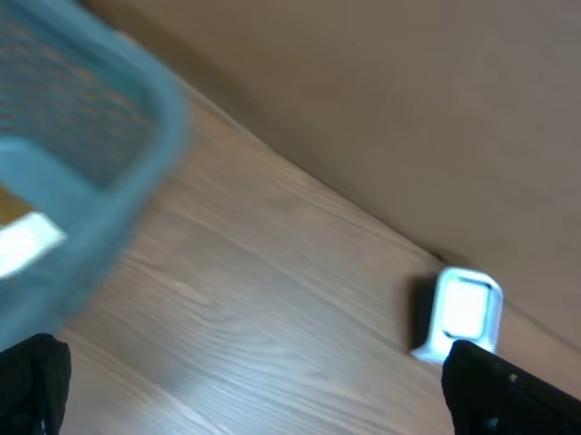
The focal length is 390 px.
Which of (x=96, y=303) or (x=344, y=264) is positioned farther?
(x=344, y=264)

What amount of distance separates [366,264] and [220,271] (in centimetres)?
22.6

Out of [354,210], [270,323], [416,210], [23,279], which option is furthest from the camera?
[354,210]

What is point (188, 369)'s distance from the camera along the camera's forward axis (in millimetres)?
479

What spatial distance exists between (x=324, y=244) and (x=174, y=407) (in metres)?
0.31

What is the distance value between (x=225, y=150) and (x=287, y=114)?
11.2 centimetres

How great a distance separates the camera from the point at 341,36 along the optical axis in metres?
0.45

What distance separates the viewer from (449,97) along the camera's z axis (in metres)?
0.44

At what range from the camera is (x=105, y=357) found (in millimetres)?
452

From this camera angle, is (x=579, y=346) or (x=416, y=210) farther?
(x=579, y=346)

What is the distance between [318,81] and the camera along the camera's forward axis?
51.0 centimetres

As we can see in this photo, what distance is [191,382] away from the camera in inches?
18.71

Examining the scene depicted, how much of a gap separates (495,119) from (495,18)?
0.11 metres

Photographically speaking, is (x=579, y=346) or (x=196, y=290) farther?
(x=579, y=346)

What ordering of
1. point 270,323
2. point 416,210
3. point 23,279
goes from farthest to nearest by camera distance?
point 416,210
point 270,323
point 23,279

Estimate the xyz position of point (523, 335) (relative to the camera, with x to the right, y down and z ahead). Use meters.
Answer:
(0.371, 0.189, 0.663)

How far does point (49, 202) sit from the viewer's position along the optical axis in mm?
463

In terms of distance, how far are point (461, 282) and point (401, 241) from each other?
0.12 metres

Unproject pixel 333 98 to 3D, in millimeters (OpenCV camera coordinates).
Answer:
(55, -155, 518)

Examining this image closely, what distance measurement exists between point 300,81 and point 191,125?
0.19m

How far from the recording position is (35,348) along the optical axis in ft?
0.26

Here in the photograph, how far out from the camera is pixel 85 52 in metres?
0.30

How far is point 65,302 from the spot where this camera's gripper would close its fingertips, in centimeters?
30.8

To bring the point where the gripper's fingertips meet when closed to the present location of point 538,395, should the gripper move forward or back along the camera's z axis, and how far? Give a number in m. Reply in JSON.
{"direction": "back", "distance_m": 0.024}

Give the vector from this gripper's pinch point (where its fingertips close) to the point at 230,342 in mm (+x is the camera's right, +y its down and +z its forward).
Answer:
(-69, 130, 413)

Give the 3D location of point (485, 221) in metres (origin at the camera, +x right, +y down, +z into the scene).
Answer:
(0.262, 0.006, 0.556)

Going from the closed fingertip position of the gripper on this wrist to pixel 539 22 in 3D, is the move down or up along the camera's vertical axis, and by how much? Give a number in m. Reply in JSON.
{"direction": "up", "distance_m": 0.199}
